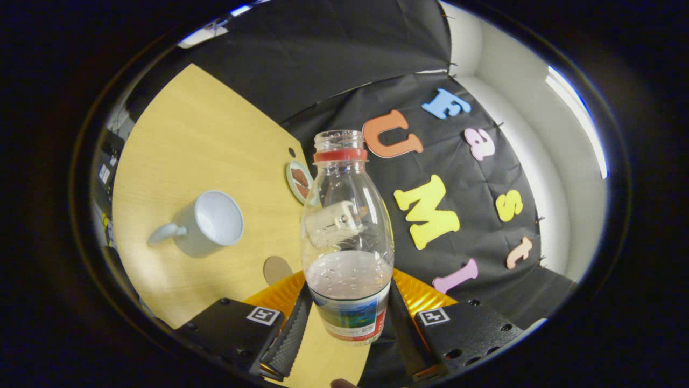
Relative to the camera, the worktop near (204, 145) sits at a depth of 32.4 centimeters.
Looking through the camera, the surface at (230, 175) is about 39.2 centimeters away.
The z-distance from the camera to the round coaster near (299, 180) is 70.6 centimeters.
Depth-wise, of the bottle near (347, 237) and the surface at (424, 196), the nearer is the bottle near (347, 237).
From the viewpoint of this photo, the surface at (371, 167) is 90.8 centimeters away.
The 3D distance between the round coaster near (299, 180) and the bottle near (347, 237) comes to 65.9 centimeters.
